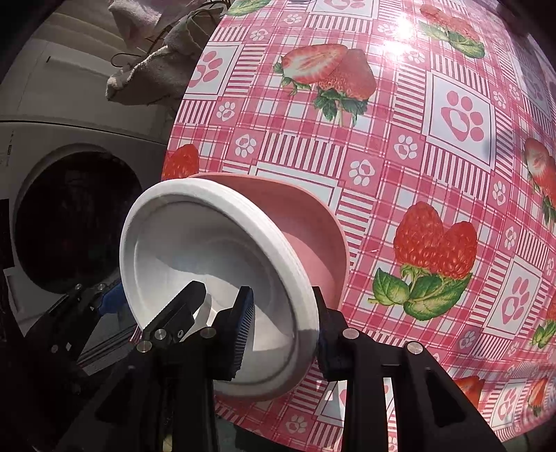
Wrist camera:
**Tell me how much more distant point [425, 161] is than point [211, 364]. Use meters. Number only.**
0.064

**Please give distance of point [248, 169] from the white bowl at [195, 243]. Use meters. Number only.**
0.078

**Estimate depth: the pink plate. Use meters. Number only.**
0.153

